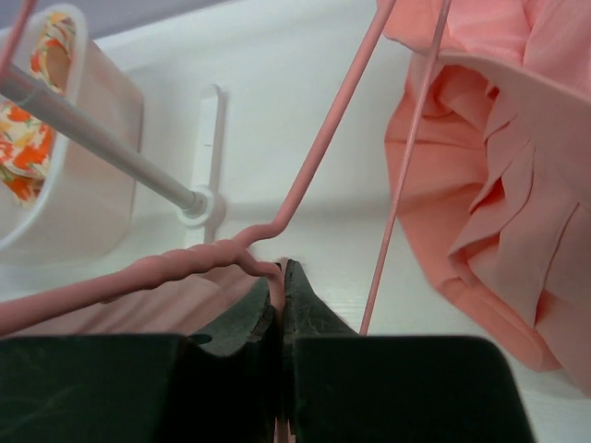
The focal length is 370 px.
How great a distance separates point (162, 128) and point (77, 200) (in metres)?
0.190

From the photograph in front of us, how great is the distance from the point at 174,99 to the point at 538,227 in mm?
530

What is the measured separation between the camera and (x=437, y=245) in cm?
37.0

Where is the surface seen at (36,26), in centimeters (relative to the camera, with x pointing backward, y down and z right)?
(-50.6, -27.7, -36.5)

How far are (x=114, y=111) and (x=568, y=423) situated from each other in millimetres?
609

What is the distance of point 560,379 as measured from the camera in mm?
310

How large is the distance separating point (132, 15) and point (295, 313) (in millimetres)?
738

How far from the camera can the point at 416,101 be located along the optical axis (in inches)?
16.15

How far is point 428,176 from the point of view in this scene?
1.292 feet

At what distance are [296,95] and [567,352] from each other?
16.03 inches

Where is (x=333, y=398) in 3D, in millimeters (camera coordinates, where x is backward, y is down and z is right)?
(-31, 15, 3)

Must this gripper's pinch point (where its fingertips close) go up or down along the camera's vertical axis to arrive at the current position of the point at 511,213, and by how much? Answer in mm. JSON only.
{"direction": "up", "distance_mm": 26}

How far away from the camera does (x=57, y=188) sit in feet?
1.258

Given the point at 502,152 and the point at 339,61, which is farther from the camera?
the point at 339,61

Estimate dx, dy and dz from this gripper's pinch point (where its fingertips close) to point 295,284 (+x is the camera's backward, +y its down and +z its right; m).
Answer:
(0.033, 0.000, 0.005)

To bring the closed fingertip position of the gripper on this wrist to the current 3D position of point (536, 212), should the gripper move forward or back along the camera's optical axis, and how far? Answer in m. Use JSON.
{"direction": "forward", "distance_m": 0.060}

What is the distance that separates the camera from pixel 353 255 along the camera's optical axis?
40.2 cm

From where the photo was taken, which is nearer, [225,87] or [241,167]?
[241,167]

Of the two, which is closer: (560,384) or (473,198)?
(560,384)

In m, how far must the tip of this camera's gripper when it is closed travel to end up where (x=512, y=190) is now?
0.177

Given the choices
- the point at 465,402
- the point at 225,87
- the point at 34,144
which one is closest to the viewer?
the point at 465,402

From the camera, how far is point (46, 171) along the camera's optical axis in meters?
0.407

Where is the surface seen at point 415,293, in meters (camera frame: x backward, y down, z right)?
(-0.369, 0.071, 0.119)

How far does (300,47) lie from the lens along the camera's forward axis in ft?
1.711

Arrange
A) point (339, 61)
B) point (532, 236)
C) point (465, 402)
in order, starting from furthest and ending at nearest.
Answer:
point (339, 61) → point (532, 236) → point (465, 402)

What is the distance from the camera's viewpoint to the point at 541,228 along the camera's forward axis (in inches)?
7.96

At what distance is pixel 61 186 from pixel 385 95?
0.387 m
